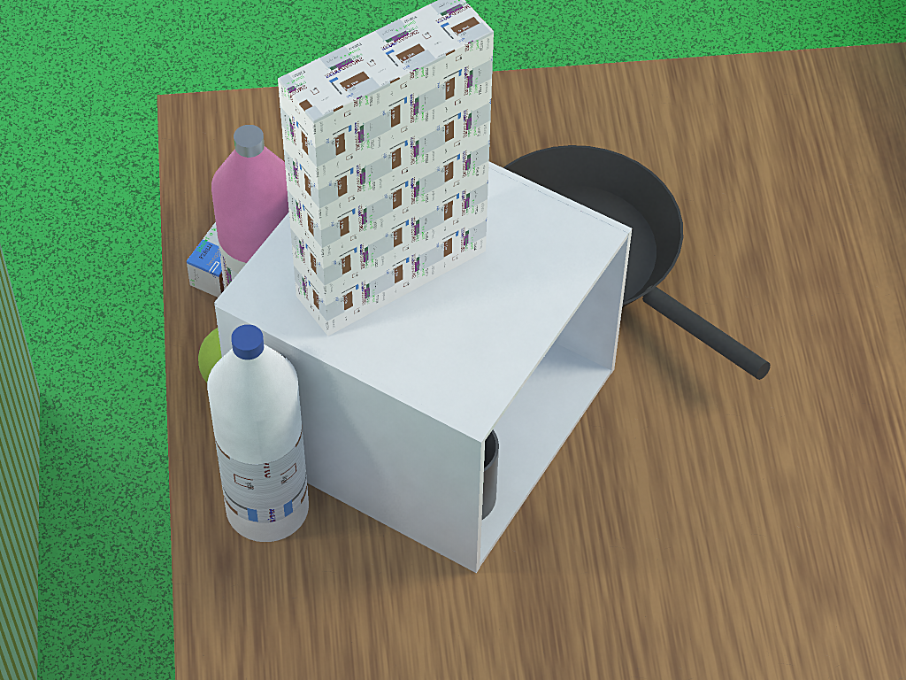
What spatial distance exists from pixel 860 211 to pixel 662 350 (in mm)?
315

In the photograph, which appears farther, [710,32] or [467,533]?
[710,32]

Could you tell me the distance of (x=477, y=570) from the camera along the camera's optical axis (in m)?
2.233

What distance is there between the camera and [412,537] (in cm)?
225.3

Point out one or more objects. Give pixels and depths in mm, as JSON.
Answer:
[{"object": "bottle", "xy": [258, 438], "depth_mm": 2088}]

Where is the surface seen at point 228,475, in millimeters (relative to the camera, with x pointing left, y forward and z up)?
(226, 2167, -137)

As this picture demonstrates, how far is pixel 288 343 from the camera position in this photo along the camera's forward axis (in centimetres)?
208.9

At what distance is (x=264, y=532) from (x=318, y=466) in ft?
0.290

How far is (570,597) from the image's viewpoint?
2219 millimetres

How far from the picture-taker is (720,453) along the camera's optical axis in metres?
2.321

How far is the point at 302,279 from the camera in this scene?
207.8cm

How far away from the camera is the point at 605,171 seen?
2515 millimetres

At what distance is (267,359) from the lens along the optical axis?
204.6cm

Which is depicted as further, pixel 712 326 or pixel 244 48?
pixel 244 48

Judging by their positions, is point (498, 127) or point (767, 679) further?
point (498, 127)

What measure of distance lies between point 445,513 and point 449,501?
0.087 ft

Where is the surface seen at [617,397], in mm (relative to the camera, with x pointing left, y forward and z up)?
(-181, 2362, -63)

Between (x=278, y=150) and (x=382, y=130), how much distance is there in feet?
2.213
